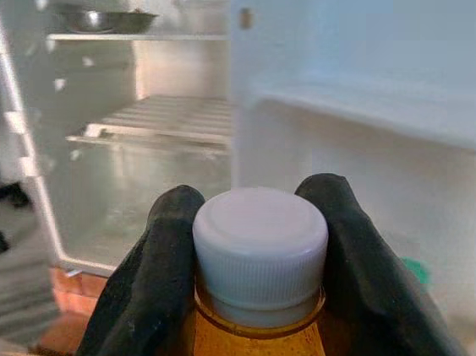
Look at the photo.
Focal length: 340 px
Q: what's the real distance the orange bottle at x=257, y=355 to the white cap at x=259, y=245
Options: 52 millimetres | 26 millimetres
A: 26 millimetres
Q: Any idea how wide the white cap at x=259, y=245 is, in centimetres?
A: 2.6 centimetres
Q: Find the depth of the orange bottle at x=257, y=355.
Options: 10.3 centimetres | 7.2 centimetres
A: 7.2 centimetres
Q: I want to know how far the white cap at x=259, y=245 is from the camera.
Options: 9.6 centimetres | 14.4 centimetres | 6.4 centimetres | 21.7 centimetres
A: 6.4 centimetres
